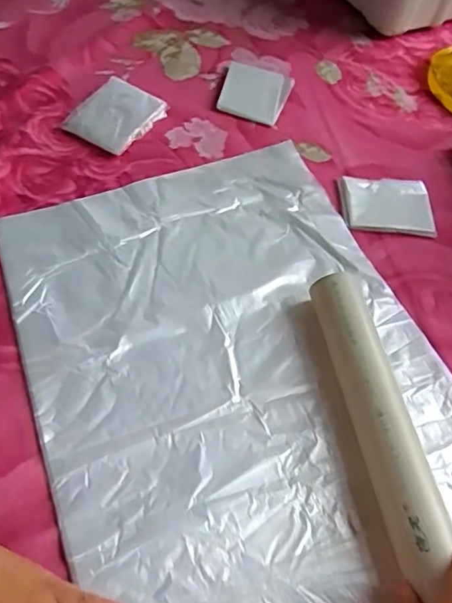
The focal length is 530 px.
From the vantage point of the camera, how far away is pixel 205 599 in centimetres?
33.7

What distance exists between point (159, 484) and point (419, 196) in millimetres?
358

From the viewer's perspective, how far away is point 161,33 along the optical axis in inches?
24.09

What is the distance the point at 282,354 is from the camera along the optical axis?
42.5 centimetres

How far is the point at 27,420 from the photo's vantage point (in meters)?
0.378

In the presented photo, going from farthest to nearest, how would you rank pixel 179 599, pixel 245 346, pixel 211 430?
pixel 245 346, pixel 211 430, pixel 179 599

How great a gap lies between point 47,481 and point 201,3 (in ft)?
1.863

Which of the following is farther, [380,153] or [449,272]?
[380,153]

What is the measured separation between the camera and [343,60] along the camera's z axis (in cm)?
61.9

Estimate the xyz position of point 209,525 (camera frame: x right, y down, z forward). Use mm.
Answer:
(-12, 143, 357)

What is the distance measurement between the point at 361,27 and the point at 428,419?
0.488 meters

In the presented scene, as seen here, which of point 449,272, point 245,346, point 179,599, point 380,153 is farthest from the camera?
point 380,153

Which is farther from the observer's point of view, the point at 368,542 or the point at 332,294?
the point at 332,294

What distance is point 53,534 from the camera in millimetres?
343

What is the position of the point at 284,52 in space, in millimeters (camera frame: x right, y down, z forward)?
(69, -298, 616)

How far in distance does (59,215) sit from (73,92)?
0.175m

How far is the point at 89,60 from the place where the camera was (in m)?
0.575

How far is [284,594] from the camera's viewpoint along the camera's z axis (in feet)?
1.129

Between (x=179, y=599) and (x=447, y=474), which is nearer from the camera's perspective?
(x=179, y=599)

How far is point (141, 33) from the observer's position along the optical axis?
1.994 ft

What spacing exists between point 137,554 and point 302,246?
277 millimetres

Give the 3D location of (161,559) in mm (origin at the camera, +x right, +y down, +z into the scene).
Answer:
(-41, 158, 343)
